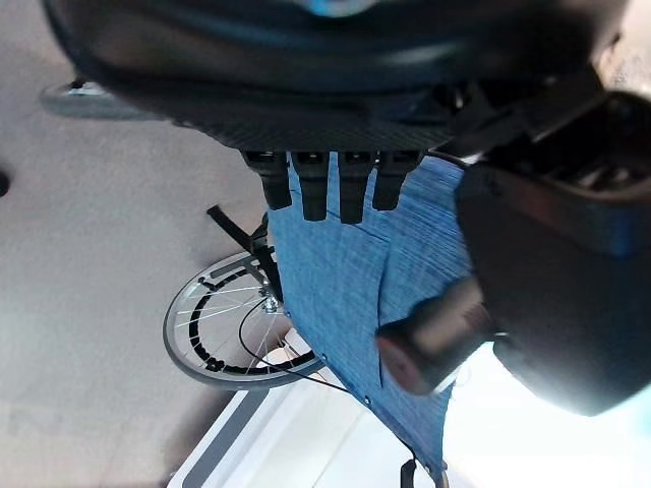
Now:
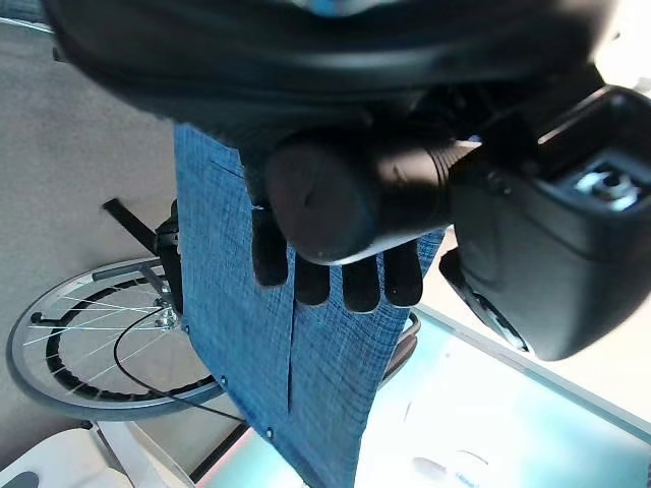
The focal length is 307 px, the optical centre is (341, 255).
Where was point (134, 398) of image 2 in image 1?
[258, 372]
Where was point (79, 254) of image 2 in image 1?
[196, 254]
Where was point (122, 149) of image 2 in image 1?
[215, 164]
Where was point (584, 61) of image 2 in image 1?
on the gripper
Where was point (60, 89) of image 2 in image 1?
[163, 124]
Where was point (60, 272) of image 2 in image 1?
[185, 270]
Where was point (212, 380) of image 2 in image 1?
[314, 356]
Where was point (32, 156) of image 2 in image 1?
[152, 183]
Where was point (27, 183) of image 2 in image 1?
[153, 205]
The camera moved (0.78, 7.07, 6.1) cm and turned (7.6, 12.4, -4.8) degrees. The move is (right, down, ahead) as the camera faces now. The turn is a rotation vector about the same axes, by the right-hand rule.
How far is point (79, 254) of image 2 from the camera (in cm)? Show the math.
Match in image 1: (196, 254)
Lens distortion: small
Corrected for the turn = (196, 254) rotated by (-7.6, -12.4, 4.8) degrees = (101, 281)
Parallax in y = 281 - 254 = 27 px
Pixels from centre = 281 - 255 = 26 px
Depth = (focal length * move down - pixels from centre * move ahead) / parallax = (307 * 7.07 - 26 * 6.1) / 27 = (2170.49 - 158.6) / 27 = 2011.89 / 27 = 74.5 cm
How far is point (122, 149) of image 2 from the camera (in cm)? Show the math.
Match in image 1: (215, 164)
Lens distortion: small
Corrected for the turn = (215, 164) rotated by (-7.6, -12.4, 4.8) degrees = (142, 185)
Parallax in y = 185 - 149 = 36 px
Pixels from centre = 185 - 255 = -70 px
Depth = (focal length * move down - pixels from centre * move ahead) / parallax = (307 * 7.07 - (-70) * 6.1) / 36 = (2170.49 - (-427)) / 36 = 2597.49 / 36 = 72.2 cm
